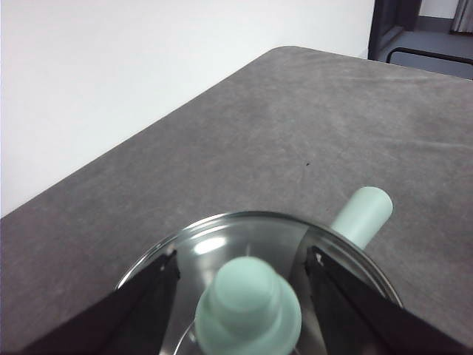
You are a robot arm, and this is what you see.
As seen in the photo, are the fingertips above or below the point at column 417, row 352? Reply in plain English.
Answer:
The fingertips appear above the point at column 417, row 352 in the photo.
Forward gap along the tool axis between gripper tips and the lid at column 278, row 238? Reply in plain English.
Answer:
Along where the gripper points, the separation between its tips and the lid at column 278, row 238 is 3.5 in.
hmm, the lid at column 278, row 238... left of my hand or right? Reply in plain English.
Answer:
In this image, the lid at column 278, row 238 sits on the gripper's right.
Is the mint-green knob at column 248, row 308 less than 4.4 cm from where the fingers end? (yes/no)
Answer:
Yes.
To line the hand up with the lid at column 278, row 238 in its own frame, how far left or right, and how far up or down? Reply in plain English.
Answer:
The in-plane displacement from the gripper axis to the lid at column 278, row 238 amounts to 0.9 in to the right and 1.7 in down.
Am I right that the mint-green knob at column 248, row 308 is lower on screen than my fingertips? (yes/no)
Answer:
Yes.
